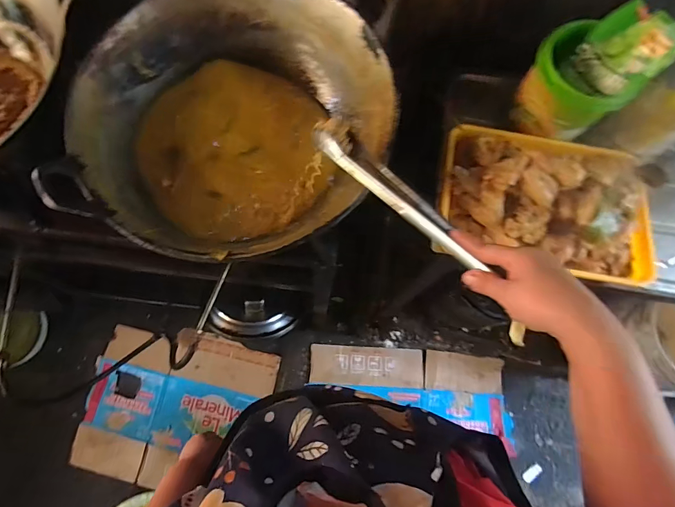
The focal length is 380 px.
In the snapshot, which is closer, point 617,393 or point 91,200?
point 617,393

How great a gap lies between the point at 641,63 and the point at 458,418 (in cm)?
109.7

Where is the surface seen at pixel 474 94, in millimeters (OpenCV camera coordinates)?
(297, -349, 879)

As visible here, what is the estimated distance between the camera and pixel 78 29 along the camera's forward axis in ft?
2.528

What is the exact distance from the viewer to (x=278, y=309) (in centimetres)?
124.6

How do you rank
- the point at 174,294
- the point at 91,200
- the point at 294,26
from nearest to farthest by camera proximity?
the point at 91,200
the point at 294,26
the point at 174,294

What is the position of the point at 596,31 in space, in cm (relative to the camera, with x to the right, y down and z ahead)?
(43.6, -37.7, 70.4)

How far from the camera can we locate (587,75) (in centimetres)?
70.7

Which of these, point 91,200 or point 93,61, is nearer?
point 91,200

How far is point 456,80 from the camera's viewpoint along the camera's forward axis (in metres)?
0.865

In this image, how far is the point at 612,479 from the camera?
31.8 cm

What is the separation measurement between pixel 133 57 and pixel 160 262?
0.523 meters

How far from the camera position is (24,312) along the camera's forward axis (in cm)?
125.3

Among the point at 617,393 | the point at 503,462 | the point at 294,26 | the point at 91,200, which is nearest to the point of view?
the point at 617,393

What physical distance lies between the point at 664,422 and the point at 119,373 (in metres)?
1.509

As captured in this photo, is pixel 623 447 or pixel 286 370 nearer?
pixel 623 447

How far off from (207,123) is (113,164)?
19.1cm

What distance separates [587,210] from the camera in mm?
641

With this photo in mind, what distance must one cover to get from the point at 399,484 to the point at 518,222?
509 mm

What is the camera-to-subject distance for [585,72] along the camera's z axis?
0.709 meters

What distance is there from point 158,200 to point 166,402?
976 millimetres

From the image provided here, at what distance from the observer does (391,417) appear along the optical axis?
378 mm

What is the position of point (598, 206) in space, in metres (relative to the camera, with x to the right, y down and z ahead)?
(0.399, -0.071, 0.626)
